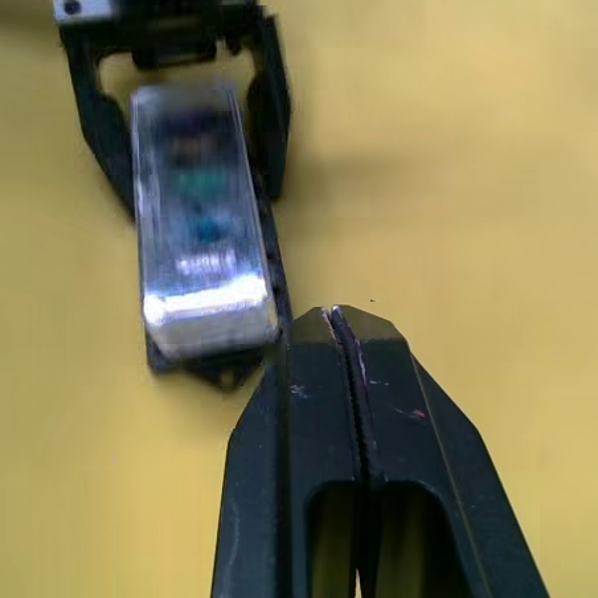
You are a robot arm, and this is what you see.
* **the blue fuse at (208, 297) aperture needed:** 4 centimeters
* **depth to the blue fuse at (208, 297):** 16 centimeters
